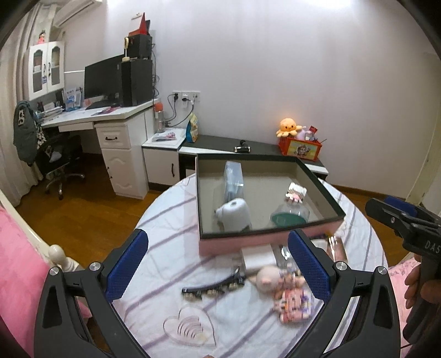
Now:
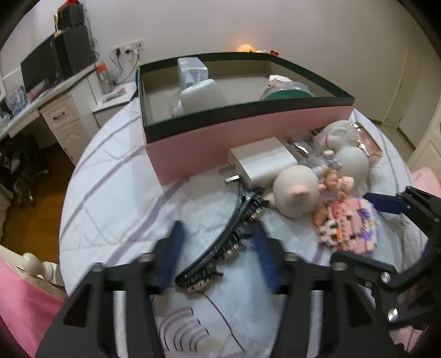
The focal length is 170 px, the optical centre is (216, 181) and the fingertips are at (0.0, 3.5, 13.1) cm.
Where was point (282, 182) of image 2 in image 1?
[261, 273]
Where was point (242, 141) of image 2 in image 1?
[250, 244]
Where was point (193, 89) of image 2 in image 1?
[230, 209]
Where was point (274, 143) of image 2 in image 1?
[268, 248]
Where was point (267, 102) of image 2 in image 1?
[271, 229]
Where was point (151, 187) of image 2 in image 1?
[194, 256]
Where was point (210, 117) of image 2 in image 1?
[235, 234]
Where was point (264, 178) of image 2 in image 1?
[253, 269]
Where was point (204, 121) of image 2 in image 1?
[231, 235]
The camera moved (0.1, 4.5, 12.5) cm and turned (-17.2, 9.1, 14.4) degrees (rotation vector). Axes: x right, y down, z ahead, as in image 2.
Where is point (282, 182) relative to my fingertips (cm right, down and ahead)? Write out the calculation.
In image 1: (261, 273)
Lens distortion: too large to triangulate
Estimated depth ≈ 11.4 cm
Right of the camera ≈ 4.6 cm
Down from the camera ≈ 0.1 cm
From the fingertips = (right, down, depth) - fingertips = (4.6, 0.1, 11.4) - (0.0, 3.5, 13.1) = (4.6, -3.4, -1.7) cm
Would the fingertips close on that exact spot? no
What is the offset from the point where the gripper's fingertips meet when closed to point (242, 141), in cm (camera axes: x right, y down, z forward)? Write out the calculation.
In image 1: (250, 244)
Lens distortion: too large to triangulate
Estimated depth ≈ 14.3 cm
Right of the camera = (x - centre x) · depth / focal length = (242 - 216) · 14.3 / 170 = 2.2 cm
Down from the camera = (y - centre y) · depth / focal length = (141 - 181) · 14.3 / 170 = -3.4 cm
From the fingertips = (right, down, depth) - fingertips = (2.2, -3.4, 14.3) - (0.0, 3.5, 13.1) = (2.2, -6.9, 1.2) cm
Would the fingertips close on that exact spot? no
